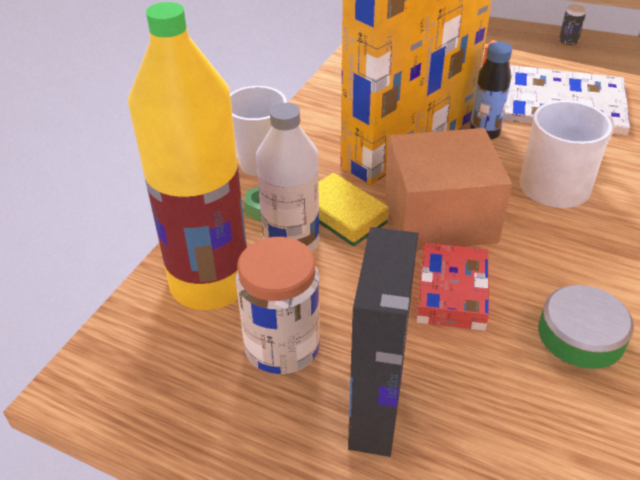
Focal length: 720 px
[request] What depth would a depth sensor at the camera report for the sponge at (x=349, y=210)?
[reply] ~827 millimeters
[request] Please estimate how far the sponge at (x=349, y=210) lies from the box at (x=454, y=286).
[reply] ~158 millimeters
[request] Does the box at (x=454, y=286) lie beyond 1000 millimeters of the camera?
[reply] No
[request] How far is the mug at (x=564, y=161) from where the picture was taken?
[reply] ~822 millimeters
